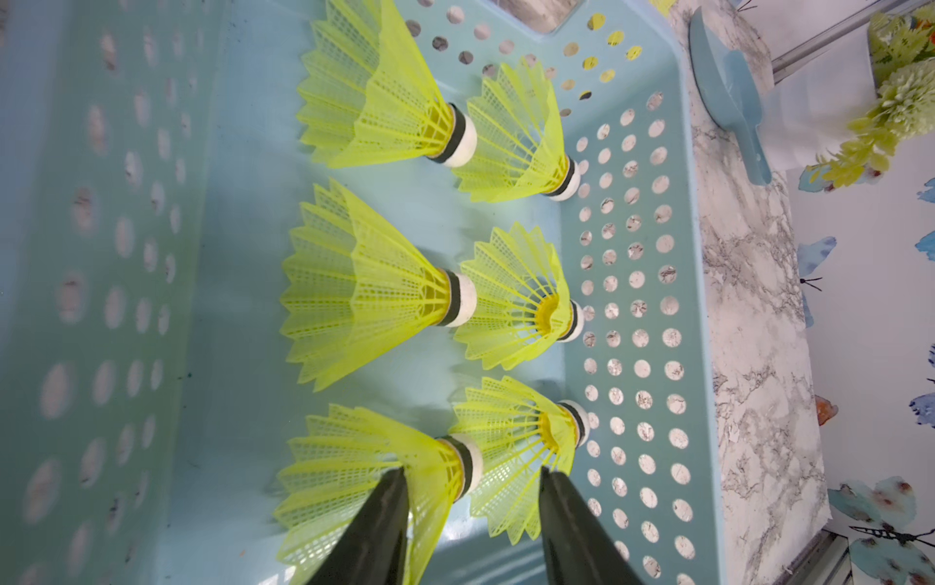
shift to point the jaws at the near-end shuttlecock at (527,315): right: 1.1 in, then up: 0.3 in
